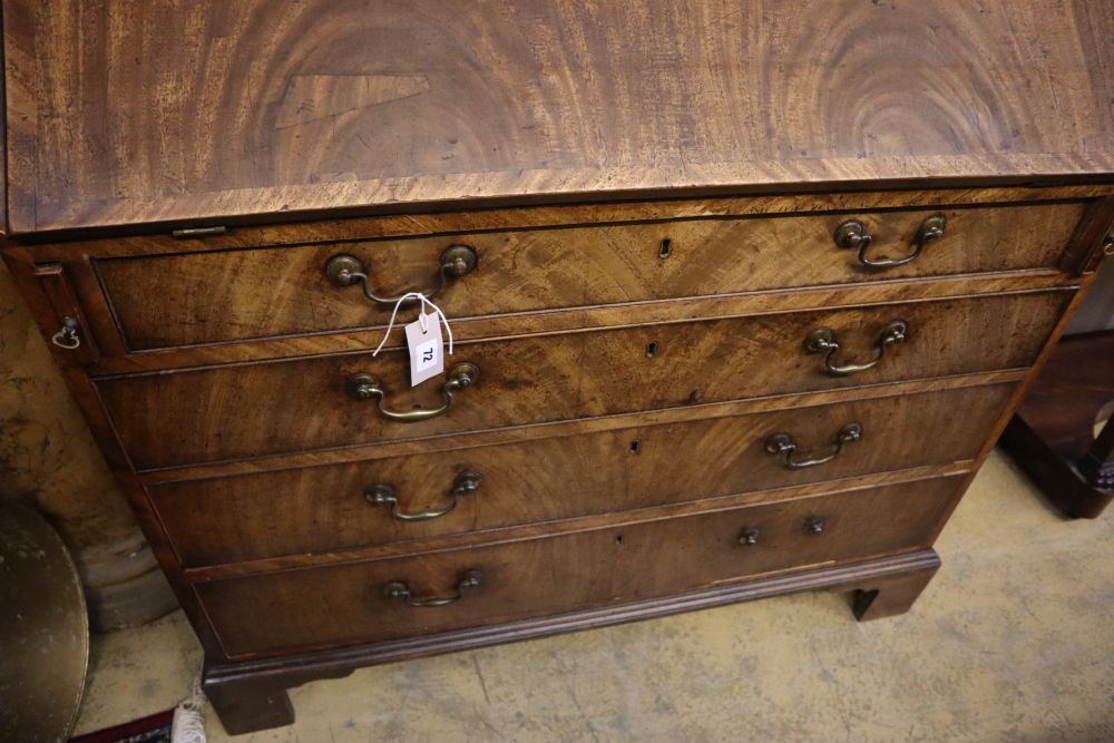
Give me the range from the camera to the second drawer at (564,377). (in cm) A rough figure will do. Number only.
102
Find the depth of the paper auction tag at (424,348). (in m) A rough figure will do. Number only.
0.94
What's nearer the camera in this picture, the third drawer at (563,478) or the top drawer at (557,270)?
top drawer
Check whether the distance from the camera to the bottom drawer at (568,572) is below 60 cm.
No.
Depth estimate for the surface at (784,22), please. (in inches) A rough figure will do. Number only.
38
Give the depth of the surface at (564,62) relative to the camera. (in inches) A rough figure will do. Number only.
36
